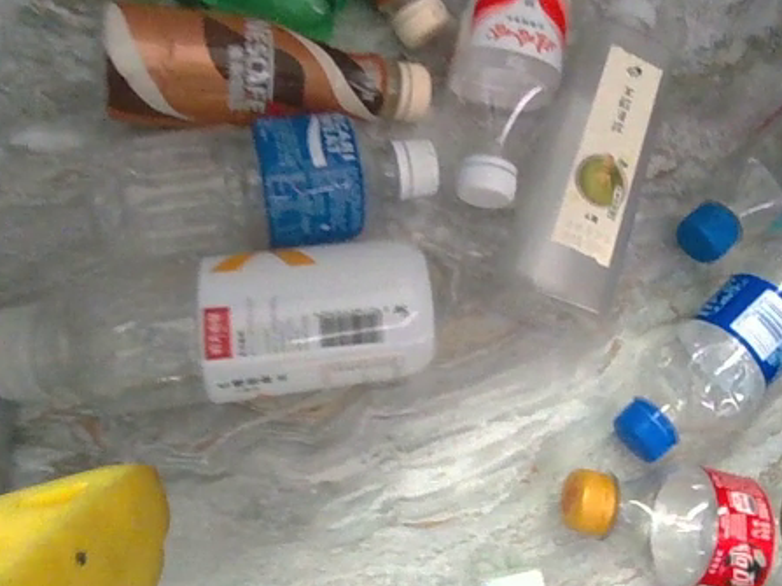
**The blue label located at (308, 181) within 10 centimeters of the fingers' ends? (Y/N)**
N

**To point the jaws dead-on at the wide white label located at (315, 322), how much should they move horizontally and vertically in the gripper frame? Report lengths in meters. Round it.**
Go 0.07 meters to the left and 0.08 meters down.

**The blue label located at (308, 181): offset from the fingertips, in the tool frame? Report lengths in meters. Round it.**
The TCP reaches the blue label located at (308, 181) after a tool-frame translation of 0.07 meters to the left, 0.04 meters down and 0.22 meters forward.

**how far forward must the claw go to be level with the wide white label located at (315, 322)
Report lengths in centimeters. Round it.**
Estimated 18 centimeters.

